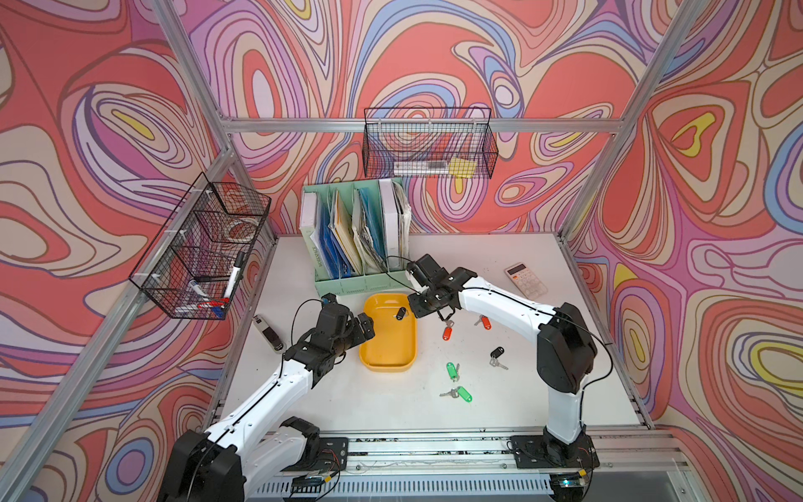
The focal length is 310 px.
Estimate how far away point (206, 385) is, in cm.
86.3
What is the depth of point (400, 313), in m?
0.99
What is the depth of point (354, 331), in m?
0.76
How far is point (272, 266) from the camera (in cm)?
114.1
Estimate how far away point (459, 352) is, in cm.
91.9
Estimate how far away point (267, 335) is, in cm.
90.3
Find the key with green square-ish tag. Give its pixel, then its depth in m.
(460, 392), 0.848 m
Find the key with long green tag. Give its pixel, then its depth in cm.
(453, 371), 88.7 cm
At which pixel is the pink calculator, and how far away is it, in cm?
(522, 274), 108.8 cm
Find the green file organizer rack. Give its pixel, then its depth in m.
(356, 234), 0.926 m
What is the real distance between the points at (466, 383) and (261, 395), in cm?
56.3
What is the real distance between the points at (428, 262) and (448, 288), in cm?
9.9
